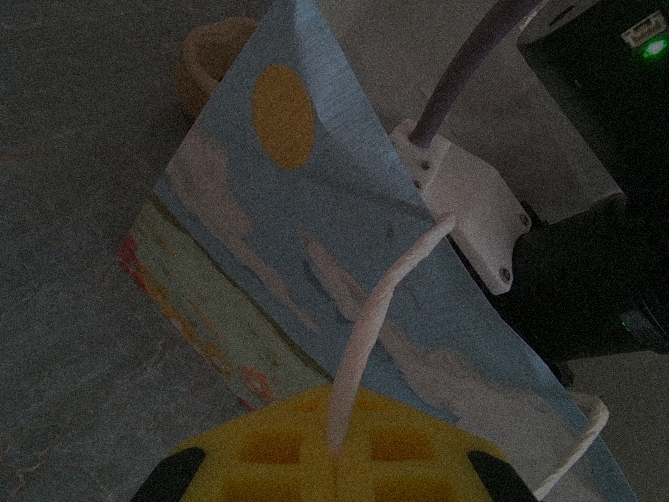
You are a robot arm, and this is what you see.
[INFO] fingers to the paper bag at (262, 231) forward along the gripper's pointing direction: 8 centimeters
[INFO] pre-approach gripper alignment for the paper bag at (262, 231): left: 3 centimeters; up: 1 centimeter
